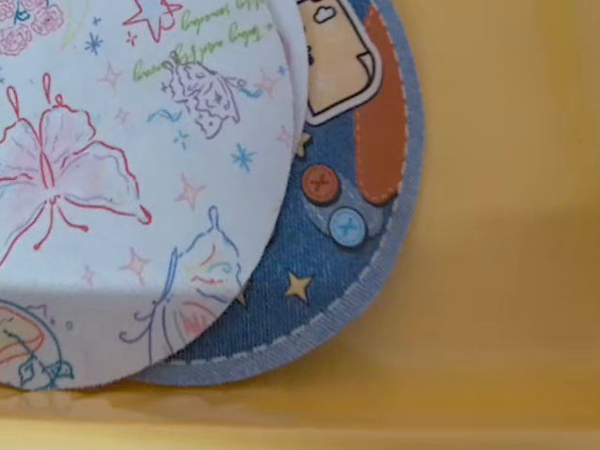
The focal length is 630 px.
Question: What is the direct line distance between the butterfly coaster at pixel 71,138 and the spot at pixel 147,300 (mm)?
Answer: 65

Question: At what distance from the camera does the butterfly coaster at pixel 71,138 appear (mm)?
Answer: 229

Question: Where along the depth axis is the denim-blue coaster at pixel 360,194, counting from the camera (mm)?
Answer: 231

Question: In this picture, how far from the camera is the spot at pixel 467,132 (mm)?
Answer: 251

Question: How much is the distance from the spot at pixel 0,269 to the denim-blue coaster at pixel 360,194 (mm)?
Answer: 133

Question: Tell me how far into the scene the spot at pixel 62,143 sits, measured from the camera. Give it in mm.
Answer: 229

Question: How far off is the spot at pixel 0,269 from whoever took this picture (mm)?
Answer: 221

Question: Estimate the camera's range to the spot at pixel 147,300. Give it in mm.
Answer: 218

